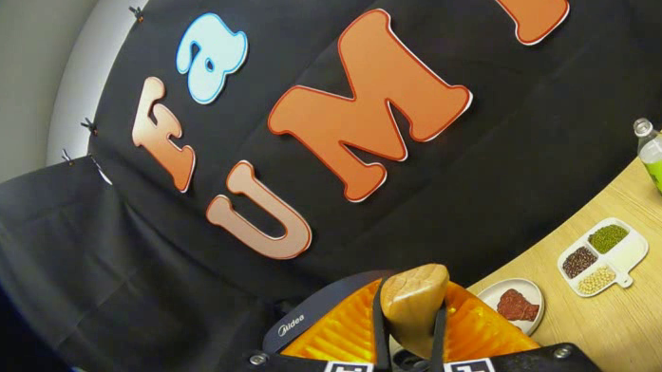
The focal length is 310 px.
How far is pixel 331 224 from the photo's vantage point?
2.508 feet

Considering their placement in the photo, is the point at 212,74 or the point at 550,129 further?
the point at 212,74

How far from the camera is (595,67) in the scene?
41.3 cm

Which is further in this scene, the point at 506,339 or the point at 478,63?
the point at 478,63

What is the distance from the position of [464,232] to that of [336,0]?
663 millimetres

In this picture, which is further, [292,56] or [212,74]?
[212,74]

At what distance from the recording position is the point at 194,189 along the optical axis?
87.4cm

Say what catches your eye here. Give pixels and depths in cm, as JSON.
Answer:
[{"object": "white divided grain dish", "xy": [601, 257], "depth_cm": 36.4}]

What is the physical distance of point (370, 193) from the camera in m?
0.689

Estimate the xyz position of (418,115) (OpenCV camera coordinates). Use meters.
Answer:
(0.173, -0.160, 0.577)

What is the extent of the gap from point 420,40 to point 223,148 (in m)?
0.562

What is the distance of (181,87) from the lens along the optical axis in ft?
2.422

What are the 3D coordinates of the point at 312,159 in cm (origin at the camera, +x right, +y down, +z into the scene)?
(-4.4, -6.6, 69.6)

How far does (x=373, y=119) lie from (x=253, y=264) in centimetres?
69.7

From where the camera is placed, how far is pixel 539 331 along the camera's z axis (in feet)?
1.268

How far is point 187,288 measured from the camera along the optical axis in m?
0.903

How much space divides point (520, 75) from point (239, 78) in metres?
0.633

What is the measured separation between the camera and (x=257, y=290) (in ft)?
3.351
